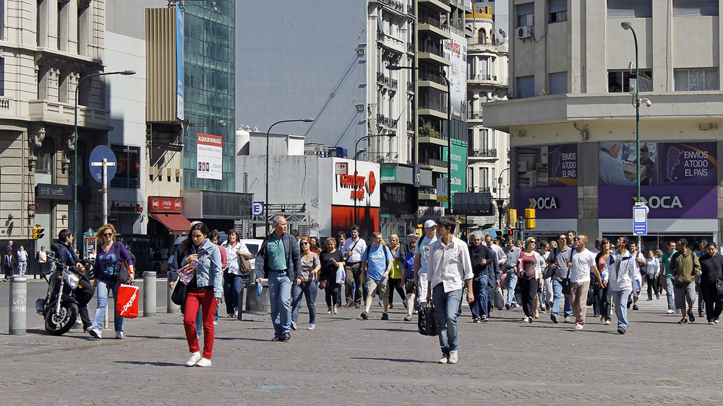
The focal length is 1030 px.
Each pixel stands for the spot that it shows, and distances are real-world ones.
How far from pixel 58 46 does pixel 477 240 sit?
36.4m

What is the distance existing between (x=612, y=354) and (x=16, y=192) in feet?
129

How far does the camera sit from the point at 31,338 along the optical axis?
15758 millimetres

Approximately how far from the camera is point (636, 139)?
133 ft

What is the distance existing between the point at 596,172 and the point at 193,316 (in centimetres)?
3356

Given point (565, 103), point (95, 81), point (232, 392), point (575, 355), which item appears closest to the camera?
point (232, 392)

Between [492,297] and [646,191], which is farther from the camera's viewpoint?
[646,191]

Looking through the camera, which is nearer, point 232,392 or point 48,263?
point 232,392

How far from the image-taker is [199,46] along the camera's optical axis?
62.9 metres

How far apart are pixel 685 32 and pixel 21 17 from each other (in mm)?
30053

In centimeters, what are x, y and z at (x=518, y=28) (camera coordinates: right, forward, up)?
(693, 4531, 769)

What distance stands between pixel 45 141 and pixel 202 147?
45.7ft

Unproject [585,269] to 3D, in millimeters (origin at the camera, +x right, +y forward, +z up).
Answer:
(4220, 19328, -1244)

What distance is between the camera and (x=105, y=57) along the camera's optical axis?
2158 inches

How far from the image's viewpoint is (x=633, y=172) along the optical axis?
141 feet

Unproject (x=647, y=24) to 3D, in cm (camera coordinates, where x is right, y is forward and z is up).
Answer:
(1168, 4200, 731)

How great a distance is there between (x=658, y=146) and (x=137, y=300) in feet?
105

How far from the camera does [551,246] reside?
76.9ft

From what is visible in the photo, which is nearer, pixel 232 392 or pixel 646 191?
pixel 232 392

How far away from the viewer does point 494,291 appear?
2322 cm

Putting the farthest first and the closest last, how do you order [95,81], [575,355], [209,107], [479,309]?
[209,107]
[95,81]
[479,309]
[575,355]

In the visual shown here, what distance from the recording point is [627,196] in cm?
4309

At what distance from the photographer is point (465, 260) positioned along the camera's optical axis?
12.9 m
